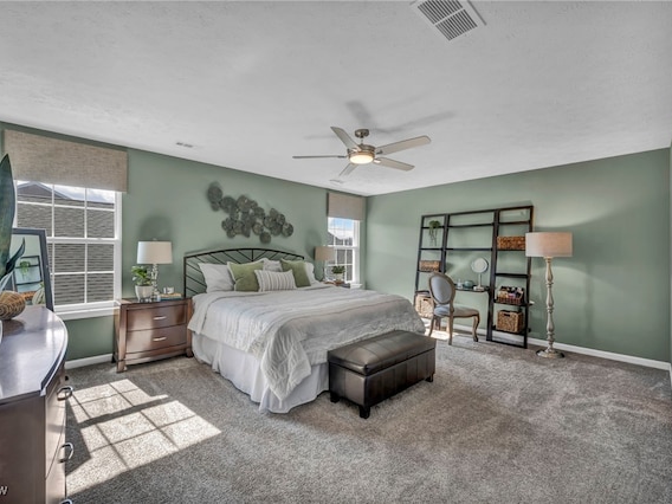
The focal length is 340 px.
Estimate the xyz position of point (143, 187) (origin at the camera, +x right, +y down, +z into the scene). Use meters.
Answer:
(-2.36, -0.79, 4.07)

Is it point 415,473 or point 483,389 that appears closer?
point 415,473

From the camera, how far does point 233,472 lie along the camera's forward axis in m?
1.98

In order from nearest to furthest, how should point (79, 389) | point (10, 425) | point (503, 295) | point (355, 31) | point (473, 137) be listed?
point (10, 425), point (355, 31), point (79, 389), point (473, 137), point (503, 295)

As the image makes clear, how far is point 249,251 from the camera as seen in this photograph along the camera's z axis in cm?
516

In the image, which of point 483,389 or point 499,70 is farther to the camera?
point 483,389

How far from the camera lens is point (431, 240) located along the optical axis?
610 centimetres

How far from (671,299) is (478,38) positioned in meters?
3.93

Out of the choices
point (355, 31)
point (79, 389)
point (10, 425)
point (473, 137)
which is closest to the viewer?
point (10, 425)

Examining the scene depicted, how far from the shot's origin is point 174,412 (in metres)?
2.67

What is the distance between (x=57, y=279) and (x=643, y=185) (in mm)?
6733

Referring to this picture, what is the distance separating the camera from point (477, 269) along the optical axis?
5446 millimetres

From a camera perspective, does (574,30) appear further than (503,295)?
No

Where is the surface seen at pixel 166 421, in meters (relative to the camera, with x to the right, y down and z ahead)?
(-1.29, 1.28, 2.52)

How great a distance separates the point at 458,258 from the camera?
5.77 metres

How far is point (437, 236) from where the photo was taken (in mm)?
6054

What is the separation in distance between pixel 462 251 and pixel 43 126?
571 centimetres

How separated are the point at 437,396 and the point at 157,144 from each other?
3.97 m

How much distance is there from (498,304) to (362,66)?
4291 mm

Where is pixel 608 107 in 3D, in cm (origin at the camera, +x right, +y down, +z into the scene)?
(224, -120, 291)

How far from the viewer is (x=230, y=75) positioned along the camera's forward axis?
2.34m

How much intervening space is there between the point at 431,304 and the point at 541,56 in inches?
160

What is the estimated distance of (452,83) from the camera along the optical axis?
2483 mm
